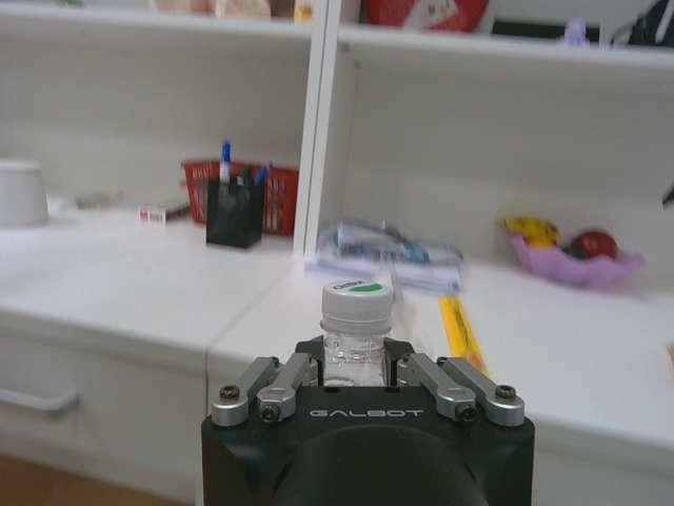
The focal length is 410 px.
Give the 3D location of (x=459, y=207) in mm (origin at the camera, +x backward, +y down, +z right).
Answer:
(-852, -101, 264)

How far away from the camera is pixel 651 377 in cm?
41.3

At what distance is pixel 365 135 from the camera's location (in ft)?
2.791

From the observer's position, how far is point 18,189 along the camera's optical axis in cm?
64.1

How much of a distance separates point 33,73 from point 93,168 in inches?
9.76

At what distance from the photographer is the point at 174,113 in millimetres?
912

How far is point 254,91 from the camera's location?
34.12 inches

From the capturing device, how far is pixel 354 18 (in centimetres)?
69.2

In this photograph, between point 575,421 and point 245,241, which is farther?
point 245,241

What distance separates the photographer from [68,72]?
3.066ft

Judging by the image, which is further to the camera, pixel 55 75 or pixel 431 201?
pixel 55 75

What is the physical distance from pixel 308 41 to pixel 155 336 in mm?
493

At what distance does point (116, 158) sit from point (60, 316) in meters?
0.686

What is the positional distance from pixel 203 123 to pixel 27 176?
1.198 feet

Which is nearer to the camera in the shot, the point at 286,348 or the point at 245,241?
the point at 286,348

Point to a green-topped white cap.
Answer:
(356, 326)

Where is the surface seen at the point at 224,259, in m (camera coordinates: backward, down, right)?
(-0.617, 0.005, -0.160)

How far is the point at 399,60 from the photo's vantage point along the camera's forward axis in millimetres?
682
